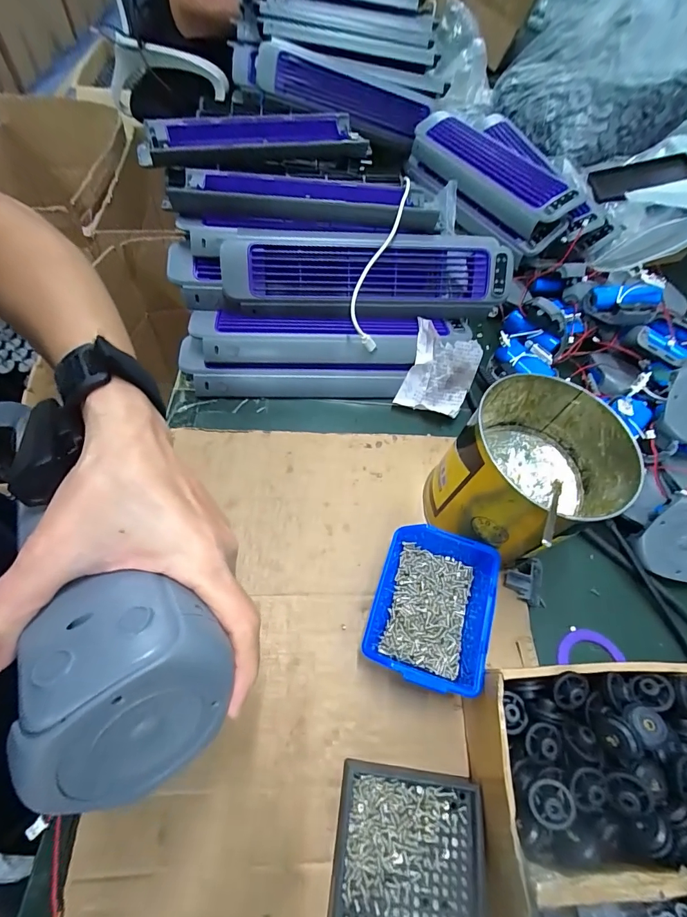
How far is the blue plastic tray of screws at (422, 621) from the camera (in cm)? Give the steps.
Edges: (461, 537), (418, 687)
True size ≈ 12.3 cm
Apparent size = √((461 - 418)² + (687 - 537)²) = 156 px
Focal length ≈ 400 px
Depth = focal length × true size / apparent size = 400 × 12.3 / 156 = 31.5 cm
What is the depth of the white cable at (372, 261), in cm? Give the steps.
Edges: (406, 176), (368, 353)
True size ≈ 18.2 cm
Apparent size = √((406 - 368)² + (353 - 176)²) = 181 px
Depth = focal length × true size / apparent size = 400 × 18.2 / 181 = 40.2 cm
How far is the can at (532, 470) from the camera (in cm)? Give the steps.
Edges: (609, 407), (501, 565)
True size ≈ 16.1 cm
Apparent size = √((609 - 501)² + (565 - 407)²) = 191 px
Depth = focal length × true size / apparent size = 400 × 16.1 / 191 = 33.7 cm
